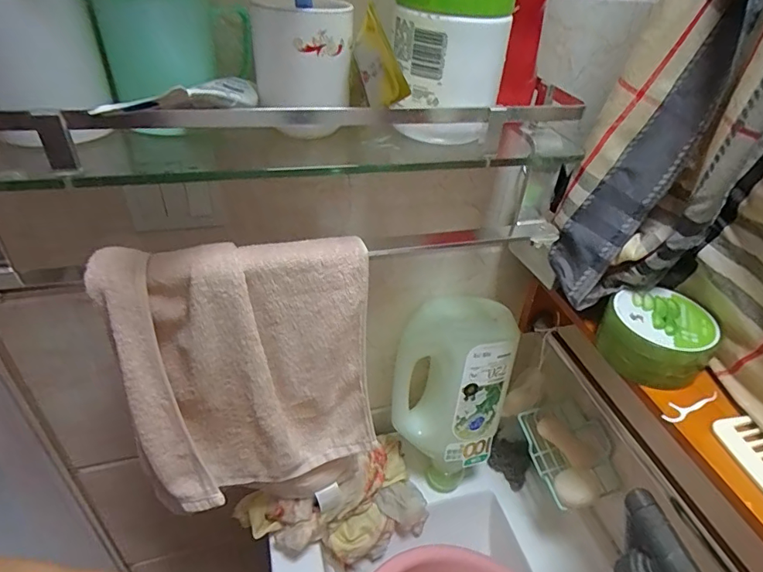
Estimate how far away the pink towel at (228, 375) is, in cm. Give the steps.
Edges: (84, 283), (369, 283)
Physical span ~ 28.6 cm
Span in the image = 369 - 84 = 285 px
Focal length ~ 470 px
Depth = focal length * physical span / span in the image = 470 * 28.6 / 285 = 47.2 cm
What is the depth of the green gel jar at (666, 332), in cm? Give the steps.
Edges: (595, 339), (721, 338)
Physical span ~ 12.4 cm
Span in the image = sqrt((721 - 595)**2 + (339 - 338)**2) = 126 px
Depth = focal length * physical span / span in the image = 470 * 12.4 / 126 = 46.3 cm
